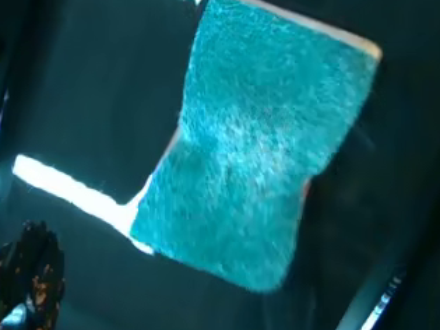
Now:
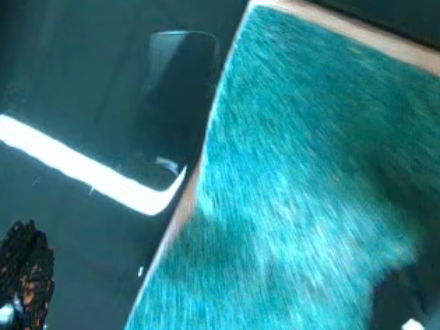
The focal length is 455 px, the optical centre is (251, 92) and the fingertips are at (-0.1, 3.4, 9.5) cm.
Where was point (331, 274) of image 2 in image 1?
[269, 174]
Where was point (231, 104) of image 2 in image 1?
[200, 57]
